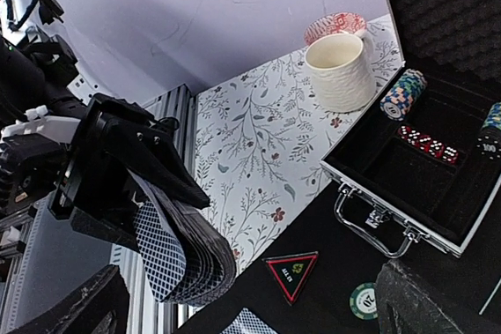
- After going 70 mm forward, am I still short of the silver case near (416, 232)?
= yes
- distance from fingertips to the red-edged black triangle, in millimeters? Leave out the unit.
= 254
- Estimate how far the silver case sits to the left or right of the gripper tips. Answer in millimeters.
= right 169
- Relative to my fingertips, how far to the side is the white mug, in millimeters?
= right 133
- How far in front of the tool tip does the white mug sit along the tool axis, ignoring sideways offset, in millimeters? Leave out the unit.
= 325
